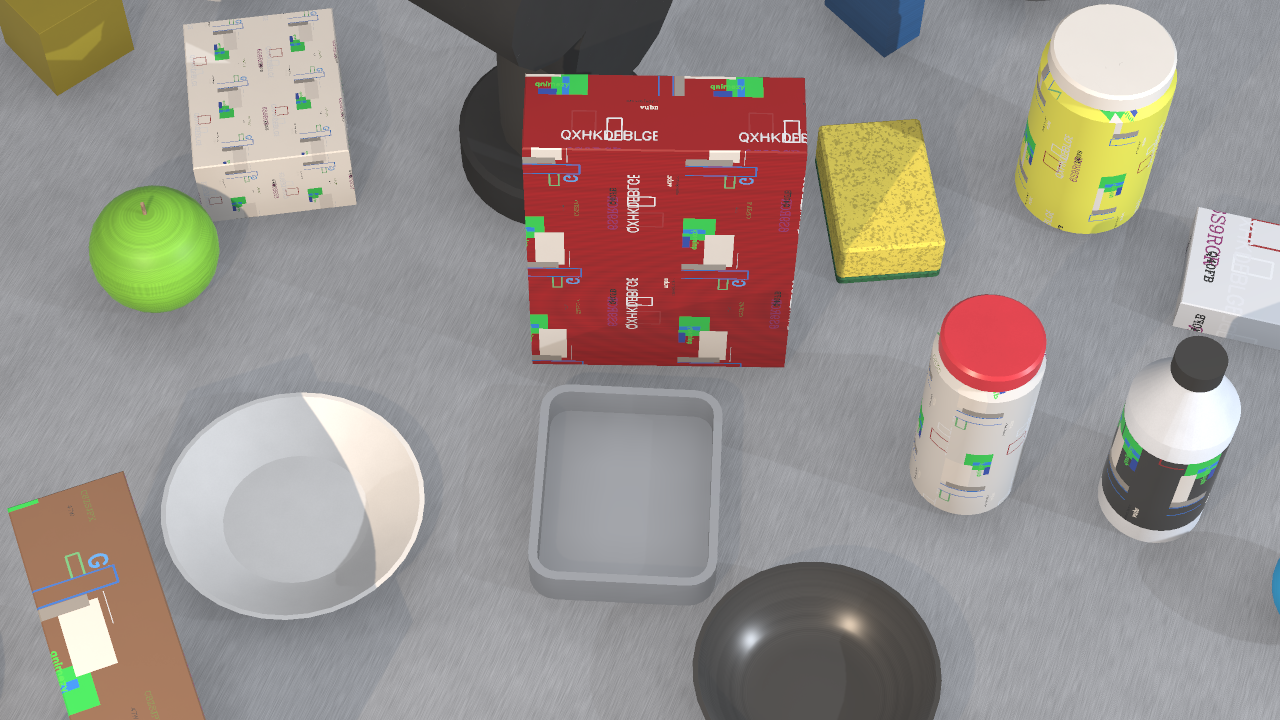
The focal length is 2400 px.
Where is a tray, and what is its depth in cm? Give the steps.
Location: (626, 495)
Endpoints: (533, 490), (718, 499)
Apparent size = √((718 − 533)² + (499 − 490)²) = 185 px
Physical size ≈ 11.2 cm
Distance = focal length × physical size / apparent size = 2400 × 11.2 / 185 = 145.3 cm
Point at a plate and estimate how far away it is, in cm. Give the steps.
Location: (292, 506)
Endpoints: (164, 538), (420, 474)
Apparent size = √((420 − 164)² + (538 − 474)²) = 264 px
Physical size ≈ 15.7 cm
Distance = focal length × physical size / apparent size = 2400 × 15.7 / 264 = 142.7 cm
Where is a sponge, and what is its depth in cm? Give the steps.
Location: (879, 201)
Endpoints: (824, 210), (934, 191)
Apparent size = √((934 − 824)² + (210 − 191)²) = 112 px
Physical size ≈ 7.3 cm
Distance = focal length × physical size / apparent size = 2400 × 7.3 / 112 = 156.4 cm
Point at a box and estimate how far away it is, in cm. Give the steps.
Location: (662, 217)
Endpoints: (525, 218), (799, 222)
Apparent size = √((799 − 525)² + (222 − 218)²) = 274 px
Physical size ≈ 16.0 cm
Distance = focal length × physical size / apparent size = 2400 × 16.0 / 274 = 140.1 cm
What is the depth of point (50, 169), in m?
1.61
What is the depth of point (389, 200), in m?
1.60
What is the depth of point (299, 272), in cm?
156.8
